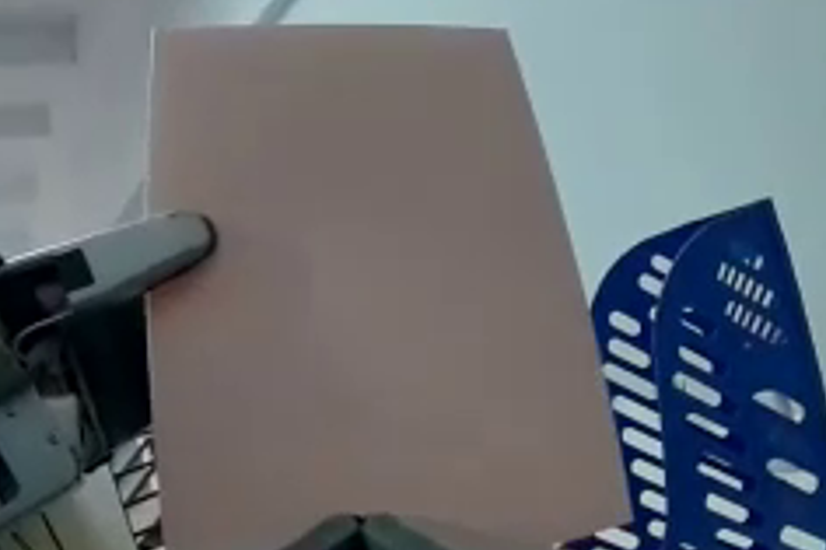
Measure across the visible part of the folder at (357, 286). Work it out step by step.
True size ≈ 21.7 cm
Opposite edges: (153, 297), (580, 274)
Size in pixels = √((580 − 153)² + (297 − 274)²) = 428 px
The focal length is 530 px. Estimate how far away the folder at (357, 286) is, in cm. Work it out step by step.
Depth = focal length × true size ÷ size in pixels = 530 × 21.7 ÷ 428 = 26.9 cm
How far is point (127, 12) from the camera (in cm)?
251.5
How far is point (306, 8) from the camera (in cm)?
157.5
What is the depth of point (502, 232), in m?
0.273
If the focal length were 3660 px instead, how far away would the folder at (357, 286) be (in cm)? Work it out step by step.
Depth = focal length × true size ÷ size in pixels = 3660 × 21.7 ÷ 428 = 185.6 cm
